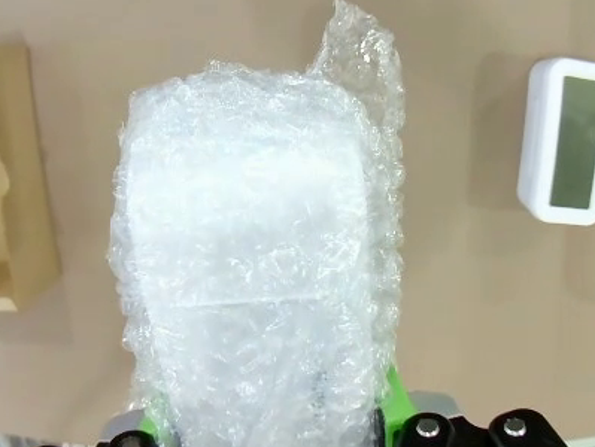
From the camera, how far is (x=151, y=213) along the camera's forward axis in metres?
0.100

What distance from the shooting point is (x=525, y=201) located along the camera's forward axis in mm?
440

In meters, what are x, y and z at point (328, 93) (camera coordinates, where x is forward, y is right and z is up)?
(0.109, 0.007, 0.027)

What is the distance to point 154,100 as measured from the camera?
0.354 ft

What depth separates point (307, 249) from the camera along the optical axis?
10.3 cm

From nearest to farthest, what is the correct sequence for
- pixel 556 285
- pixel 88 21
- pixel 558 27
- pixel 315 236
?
pixel 315 236 → pixel 558 27 → pixel 88 21 → pixel 556 285

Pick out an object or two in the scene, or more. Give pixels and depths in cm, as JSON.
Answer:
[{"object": "wrapped clock", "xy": [252, 298], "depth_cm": 10.6}]

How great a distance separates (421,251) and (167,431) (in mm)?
400

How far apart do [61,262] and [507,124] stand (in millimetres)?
455

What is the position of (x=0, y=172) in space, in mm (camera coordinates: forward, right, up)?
(421, -257, 44)

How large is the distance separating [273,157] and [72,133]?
1.465 feet

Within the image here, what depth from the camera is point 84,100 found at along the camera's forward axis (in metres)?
0.475

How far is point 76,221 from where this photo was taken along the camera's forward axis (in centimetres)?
51.1

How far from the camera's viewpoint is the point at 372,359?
114 millimetres

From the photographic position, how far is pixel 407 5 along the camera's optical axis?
0.427 m

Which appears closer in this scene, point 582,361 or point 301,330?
point 301,330

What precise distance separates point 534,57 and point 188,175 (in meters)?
0.423

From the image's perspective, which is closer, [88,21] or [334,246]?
[334,246]
